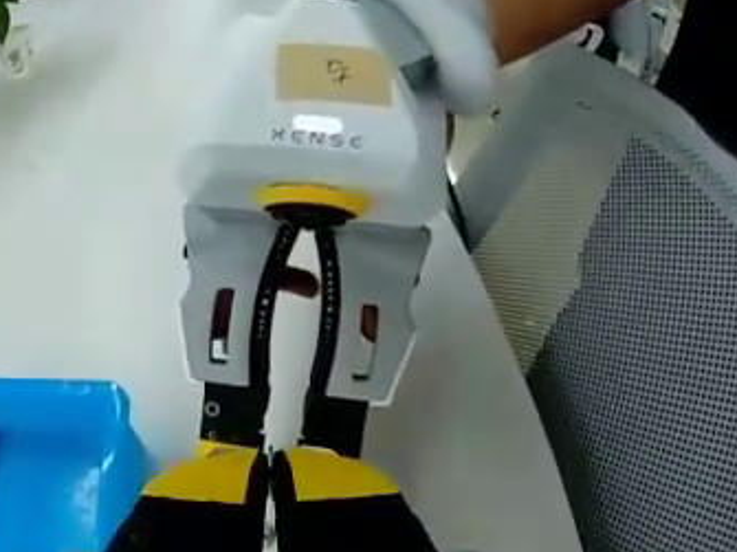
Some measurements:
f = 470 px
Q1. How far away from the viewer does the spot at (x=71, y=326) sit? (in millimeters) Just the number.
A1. 254

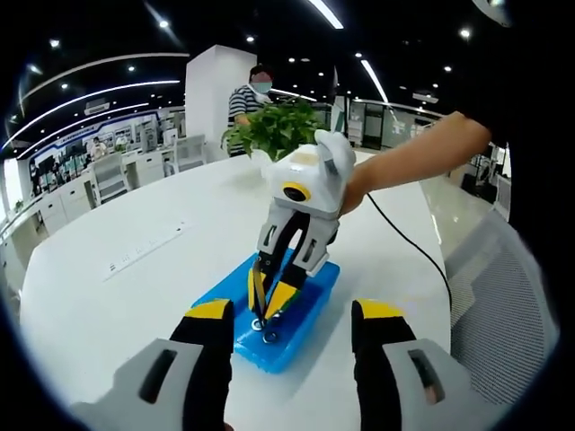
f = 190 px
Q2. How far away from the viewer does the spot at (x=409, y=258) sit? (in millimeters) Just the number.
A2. 335

